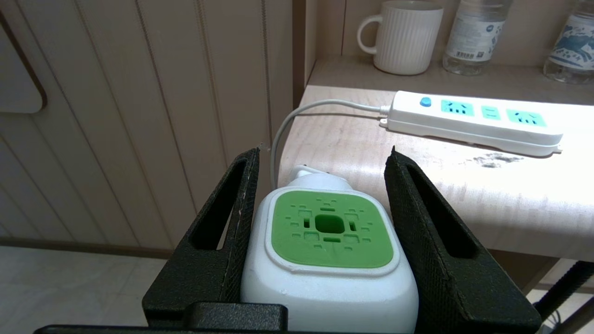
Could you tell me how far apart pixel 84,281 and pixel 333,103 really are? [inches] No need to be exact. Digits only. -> 42
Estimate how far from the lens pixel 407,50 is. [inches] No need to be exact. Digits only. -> 18
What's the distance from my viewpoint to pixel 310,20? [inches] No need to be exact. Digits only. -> 16
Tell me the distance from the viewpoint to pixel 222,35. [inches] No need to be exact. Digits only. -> 23
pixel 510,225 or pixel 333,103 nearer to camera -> pixel 510,225
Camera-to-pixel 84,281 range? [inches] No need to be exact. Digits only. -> 39
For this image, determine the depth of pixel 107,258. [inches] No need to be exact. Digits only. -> 41
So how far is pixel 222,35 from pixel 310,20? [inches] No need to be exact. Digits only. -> 9
